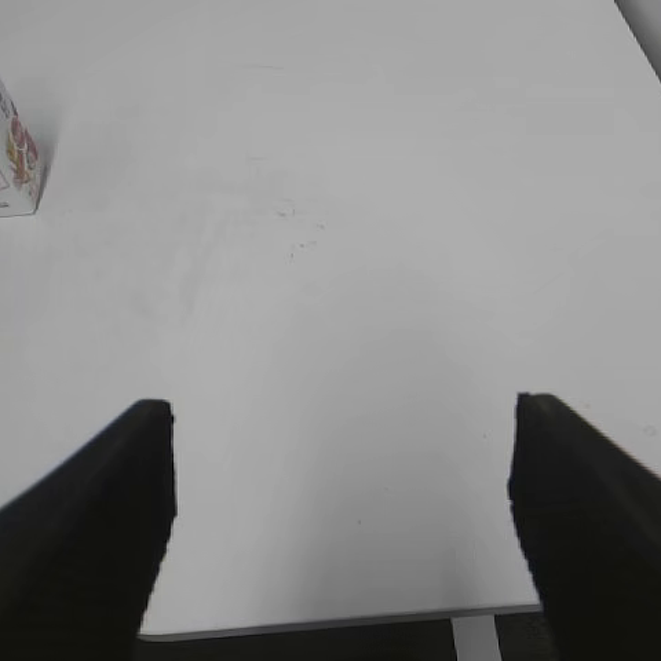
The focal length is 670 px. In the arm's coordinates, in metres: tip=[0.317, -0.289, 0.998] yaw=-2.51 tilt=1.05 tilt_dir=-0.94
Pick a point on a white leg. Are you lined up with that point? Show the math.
White leg: at (474, 641)
Going straight down, the gripper lands at: (341, 660)
Gap right in the image ≈ 0.064 m
Gap up in the image ≈ 0.010 m
Image right, in the arm's axes = (cos(yaw), sin(yaw)) = (cos(-2.51), sin(-2.51)) = (-0.807, -0.590)
Image up, in the arm's axes = (-sin(yaw), cos(yaw)) = (0.590, -0.807)
Move = gap right * image right + gap up * image up = 0.064 * (-0.807, -0.590) + 0.010 * (0.590, -0.807) = (-0.046, -0.046) m
Target = tip + move = (0.317, -0.289) + (-0.046, -0.046) = (0.271, -0.335) m
Distance to move = sqrt((-0.046)^2 + (-0.046)^2) = 0.065 m
Lined up (within 0.02 m)? 0.065 >= 0.02, so no
